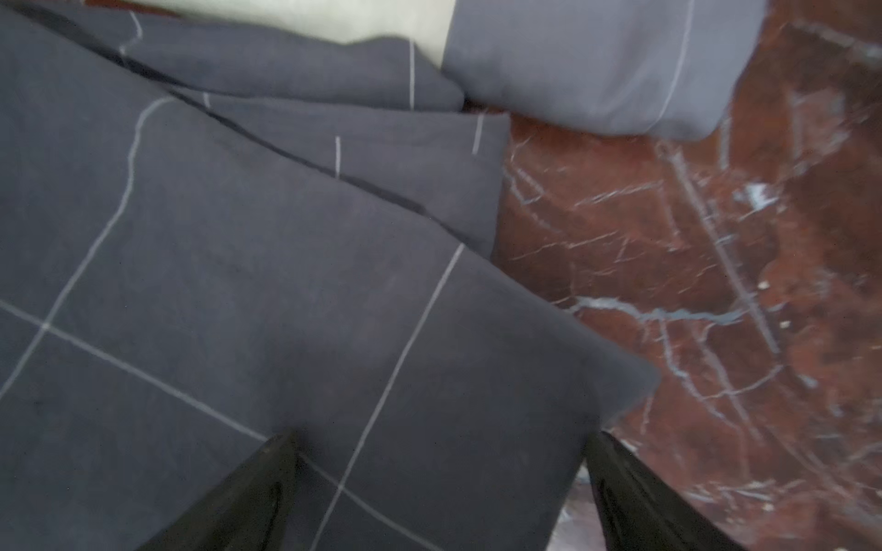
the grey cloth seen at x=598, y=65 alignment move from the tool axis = right: 52 millimeters, then up: 99 millimeters
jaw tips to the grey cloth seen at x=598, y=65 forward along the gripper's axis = 56 millimeters
